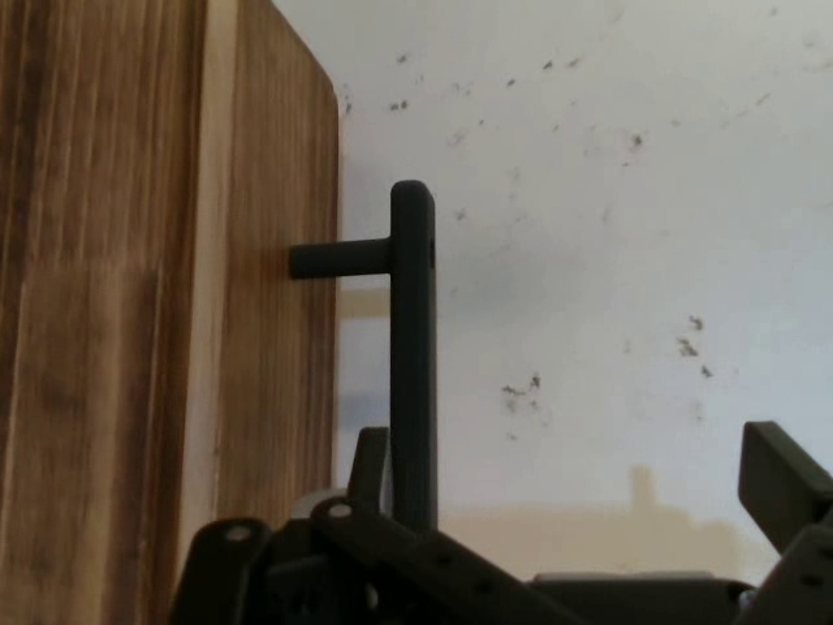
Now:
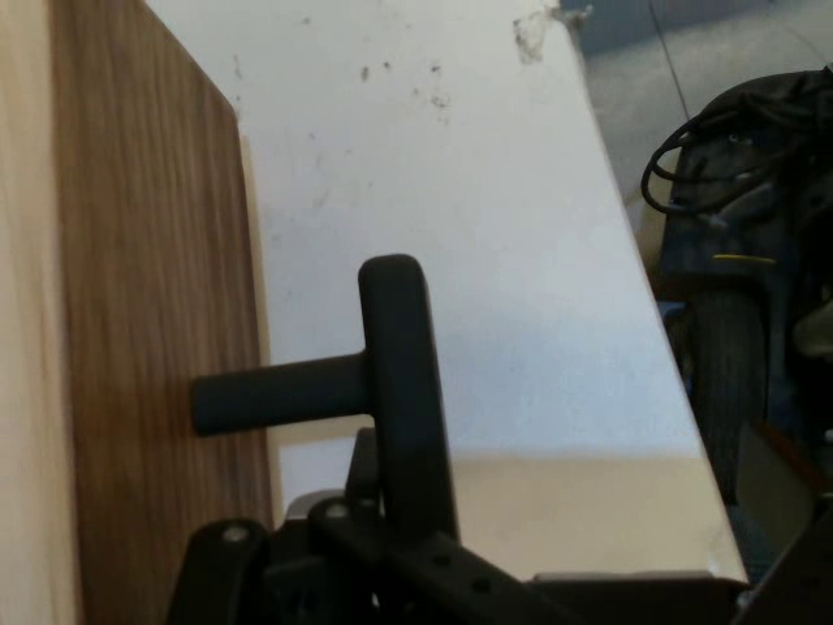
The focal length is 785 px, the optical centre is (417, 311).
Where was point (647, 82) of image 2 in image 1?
out of view
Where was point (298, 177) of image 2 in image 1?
out of view
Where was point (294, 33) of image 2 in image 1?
out of view
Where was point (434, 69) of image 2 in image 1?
out of view
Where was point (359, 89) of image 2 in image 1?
out of view
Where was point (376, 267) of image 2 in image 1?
moved
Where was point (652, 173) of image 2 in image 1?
out of view
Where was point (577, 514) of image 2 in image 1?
out of view
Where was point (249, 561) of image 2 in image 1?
on the gripper
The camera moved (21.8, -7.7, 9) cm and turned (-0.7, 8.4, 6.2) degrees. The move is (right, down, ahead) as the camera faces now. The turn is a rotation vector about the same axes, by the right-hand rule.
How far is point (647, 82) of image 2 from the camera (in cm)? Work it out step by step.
Same point in image 1: out of view, so can't triangulate
Estimated depth ≈ 80.7 cm
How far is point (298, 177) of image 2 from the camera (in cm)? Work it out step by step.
Same point in image 1: out of view, so can't triangulate
Estimated depth ≈ 25.4 cm
